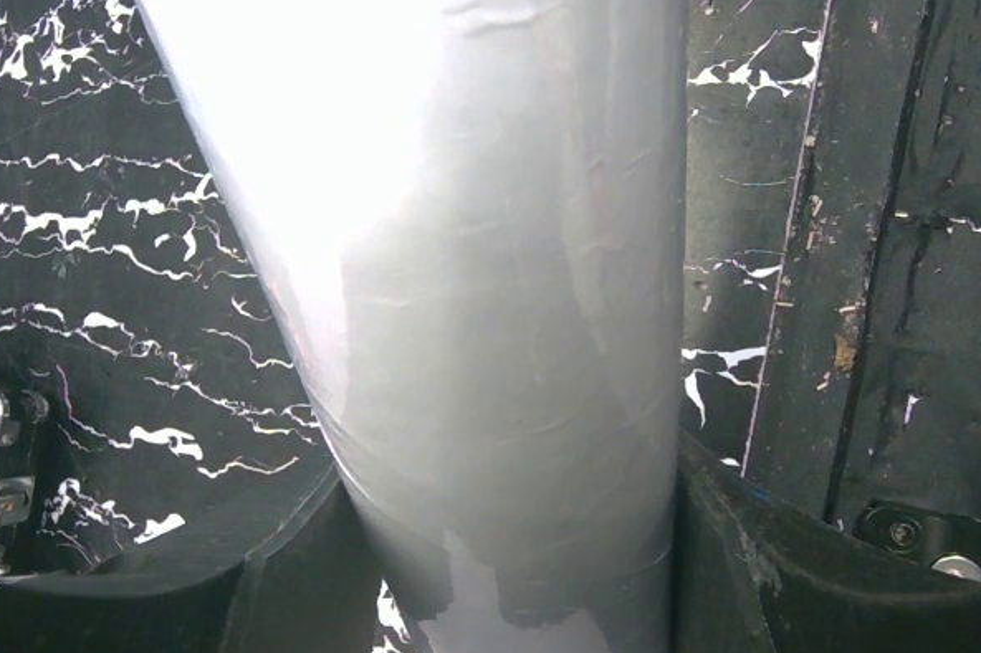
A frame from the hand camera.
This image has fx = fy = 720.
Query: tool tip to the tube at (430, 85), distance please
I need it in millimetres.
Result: 95 millimetres.
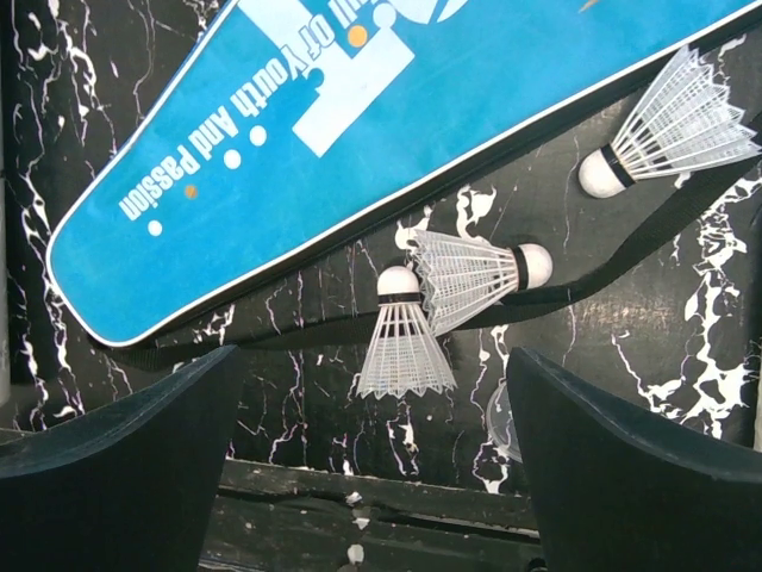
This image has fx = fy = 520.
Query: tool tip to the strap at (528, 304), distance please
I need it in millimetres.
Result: 198 millimetres.
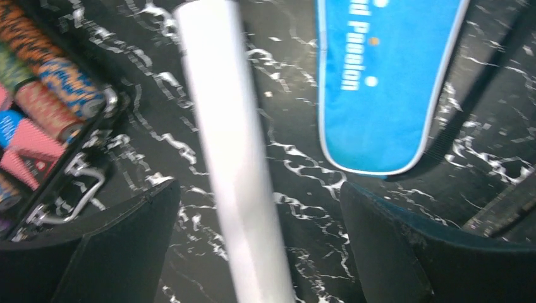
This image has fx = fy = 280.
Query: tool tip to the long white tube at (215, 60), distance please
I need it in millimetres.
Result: 156 millimetres.
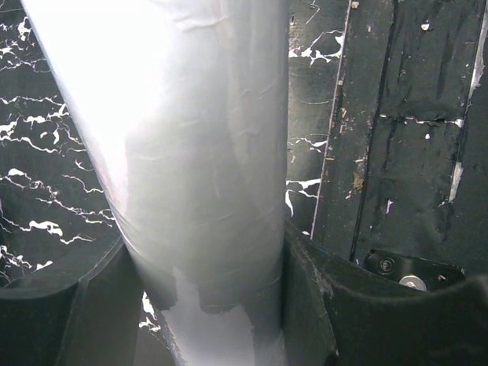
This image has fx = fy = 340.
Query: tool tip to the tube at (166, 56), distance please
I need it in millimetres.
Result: 96 millimetres.
